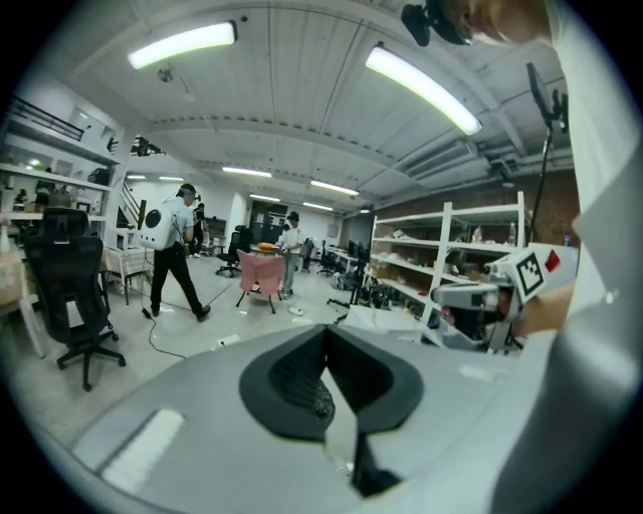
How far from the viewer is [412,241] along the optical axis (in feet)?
7.789

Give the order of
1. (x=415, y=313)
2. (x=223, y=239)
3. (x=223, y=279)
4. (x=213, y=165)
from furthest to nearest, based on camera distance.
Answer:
1. (x=223, y=239)
2. (x=213, y=165)
3. (x=223, y=279)
4. (x=415, y=313)

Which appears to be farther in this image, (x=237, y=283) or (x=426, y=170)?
(x=237, y=283)

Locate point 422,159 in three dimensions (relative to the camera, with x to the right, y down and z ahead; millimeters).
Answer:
(1702, -1602, 2071)

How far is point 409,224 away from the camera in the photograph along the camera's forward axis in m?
2.974

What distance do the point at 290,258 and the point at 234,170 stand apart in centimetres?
261.8

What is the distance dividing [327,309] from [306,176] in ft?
11.661

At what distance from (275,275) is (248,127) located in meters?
2.400

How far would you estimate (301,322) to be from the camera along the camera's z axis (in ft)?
6.469

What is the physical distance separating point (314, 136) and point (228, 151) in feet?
7.534

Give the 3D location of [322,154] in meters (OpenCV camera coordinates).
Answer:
(-0.018, -2.031, 2.795)

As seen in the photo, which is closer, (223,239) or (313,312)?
(313,312)

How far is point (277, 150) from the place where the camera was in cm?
280.7

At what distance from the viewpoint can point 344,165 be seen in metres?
3.115

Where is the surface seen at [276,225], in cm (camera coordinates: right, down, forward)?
(-159.6, -94.5, 507.8)

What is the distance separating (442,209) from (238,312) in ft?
12.746

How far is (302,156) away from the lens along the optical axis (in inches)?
116.74

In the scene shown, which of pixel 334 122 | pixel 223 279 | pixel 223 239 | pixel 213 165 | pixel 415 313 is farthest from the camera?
pixel 223 239

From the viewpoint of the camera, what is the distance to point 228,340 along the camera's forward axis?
1255 millimetres

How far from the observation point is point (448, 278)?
1.600 m

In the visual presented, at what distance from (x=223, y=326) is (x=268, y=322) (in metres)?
0.561

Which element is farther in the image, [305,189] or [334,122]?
[305,189]

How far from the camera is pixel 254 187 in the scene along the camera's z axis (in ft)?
15.422
